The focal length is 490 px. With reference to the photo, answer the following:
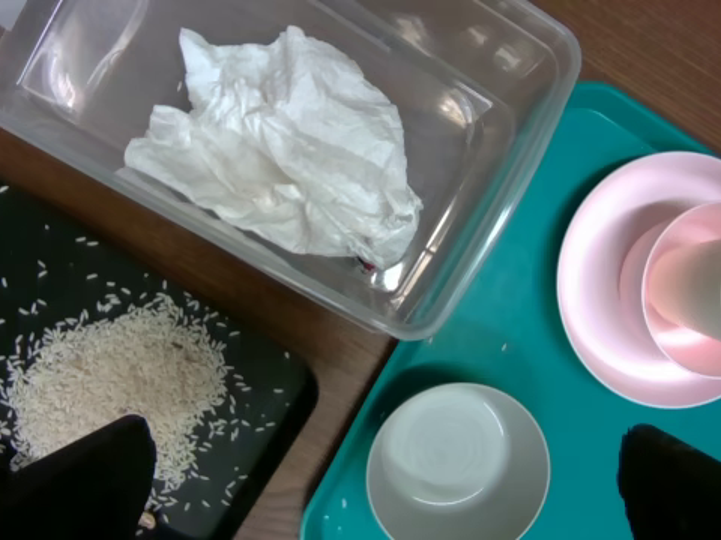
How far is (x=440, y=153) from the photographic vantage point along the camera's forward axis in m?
0.347

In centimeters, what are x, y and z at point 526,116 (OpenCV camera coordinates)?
(10.7, -9.9, 30.7)

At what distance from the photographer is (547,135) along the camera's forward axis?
0.821ft

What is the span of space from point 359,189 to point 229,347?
0.491 feet

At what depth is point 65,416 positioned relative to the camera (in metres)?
0.342

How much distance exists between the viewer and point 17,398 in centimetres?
34.0

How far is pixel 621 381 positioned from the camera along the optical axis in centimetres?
34.7

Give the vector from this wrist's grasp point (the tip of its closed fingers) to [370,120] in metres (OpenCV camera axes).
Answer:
(0.002, -0.126, 0.205)

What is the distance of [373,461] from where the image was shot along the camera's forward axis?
0.337 metres

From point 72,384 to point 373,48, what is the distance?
0.311m

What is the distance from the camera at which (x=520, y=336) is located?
0.357m

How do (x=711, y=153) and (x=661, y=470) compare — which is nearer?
(x=661, y=470)

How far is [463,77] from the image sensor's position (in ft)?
1.117

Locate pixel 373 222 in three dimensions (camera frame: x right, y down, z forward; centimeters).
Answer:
(0.8, -2.7, 28.1)

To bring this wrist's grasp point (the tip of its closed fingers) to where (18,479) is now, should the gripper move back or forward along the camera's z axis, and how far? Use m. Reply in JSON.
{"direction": "back", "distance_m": 0.026}

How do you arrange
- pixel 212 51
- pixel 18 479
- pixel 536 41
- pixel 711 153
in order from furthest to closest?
pixel 711 153
pixel 212 51
pixel 536 41
pixel 18 479

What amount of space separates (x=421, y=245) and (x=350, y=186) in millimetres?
87

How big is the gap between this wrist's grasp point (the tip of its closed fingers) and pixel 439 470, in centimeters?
28.9

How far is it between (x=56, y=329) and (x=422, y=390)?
256 mm

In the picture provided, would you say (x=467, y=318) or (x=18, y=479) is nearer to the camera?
(x=18, y=479)

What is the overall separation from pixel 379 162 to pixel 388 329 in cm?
10.5

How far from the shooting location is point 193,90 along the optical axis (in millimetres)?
323

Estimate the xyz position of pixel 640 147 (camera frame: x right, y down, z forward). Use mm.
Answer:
(214, -93, 358)

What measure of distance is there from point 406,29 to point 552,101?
0.429 feet

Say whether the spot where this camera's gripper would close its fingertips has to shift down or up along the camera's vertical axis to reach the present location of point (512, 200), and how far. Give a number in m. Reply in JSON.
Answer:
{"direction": "up", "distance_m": 0.070}

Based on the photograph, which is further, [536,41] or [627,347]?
[627,347]

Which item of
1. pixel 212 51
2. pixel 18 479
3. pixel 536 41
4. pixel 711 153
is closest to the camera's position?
pixel 18 479
